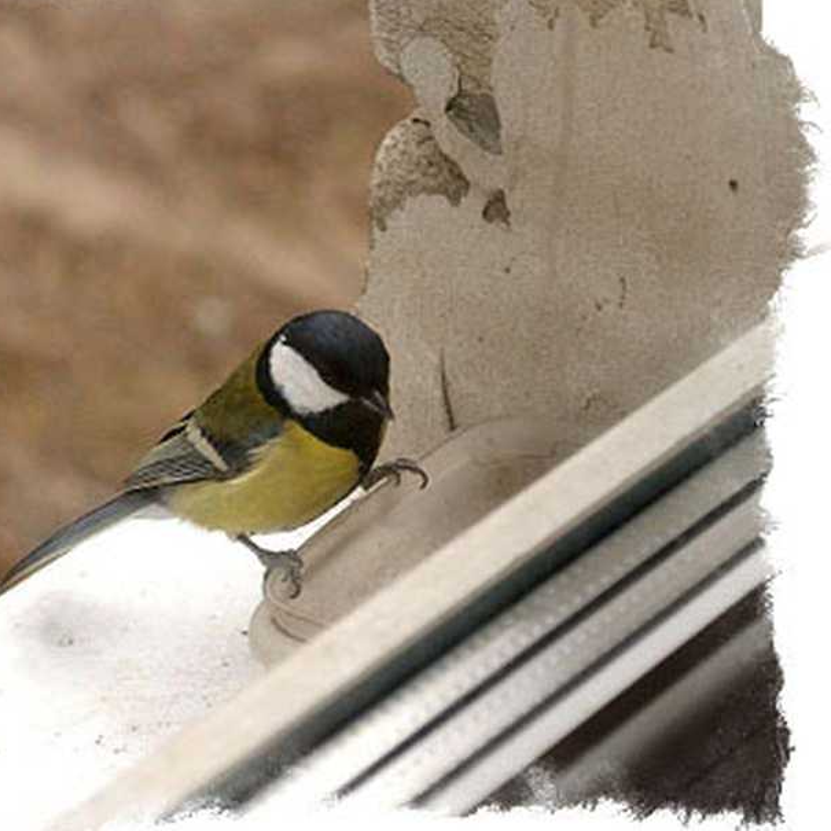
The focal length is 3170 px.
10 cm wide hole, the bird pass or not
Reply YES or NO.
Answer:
YES
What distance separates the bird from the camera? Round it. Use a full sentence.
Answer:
The picture puts the bird at a depth of 86 cm.
